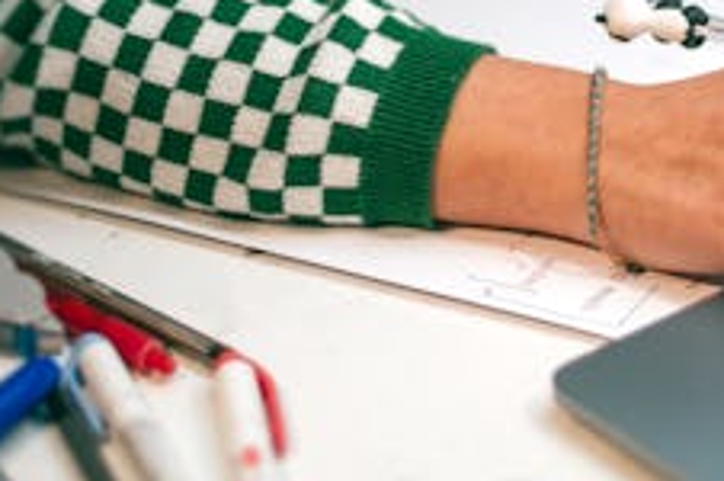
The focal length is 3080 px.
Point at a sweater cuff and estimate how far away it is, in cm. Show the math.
Pixel: (411, 129)
Edges: (382, 222), (443, 33)
Size in pixels = sqrt((443 - 382)**2 + (222 - 33)**2) = 199 px
Actual size ~ 7.0 cm
Distance = focal length * actual size / size in pixels = 3080 * 7.0 / 199 = 108.3 cm
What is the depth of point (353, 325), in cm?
104.8
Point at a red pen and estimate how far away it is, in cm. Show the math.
Pixel: (113, 331)
Edges: (46, 296), (174, 370)
Size in pixels = sqrt((174 - 46)**2 + (370 - 296)**2) = 148 px
Actual size ~ 4.9 cm
Distance = focal length * actual size / size in pixels = 3080 * 4.9 / 148 = 102.0 cm
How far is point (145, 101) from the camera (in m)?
1.111
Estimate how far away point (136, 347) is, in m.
1.021
